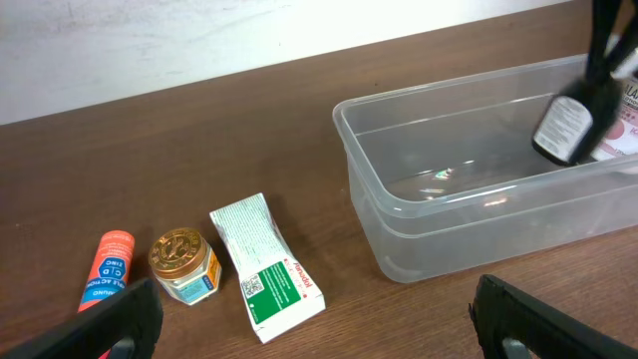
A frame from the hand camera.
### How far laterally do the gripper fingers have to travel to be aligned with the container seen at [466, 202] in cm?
8.4 cm to the right

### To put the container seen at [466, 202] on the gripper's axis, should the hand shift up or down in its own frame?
down

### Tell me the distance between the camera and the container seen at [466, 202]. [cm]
~18.5 cm

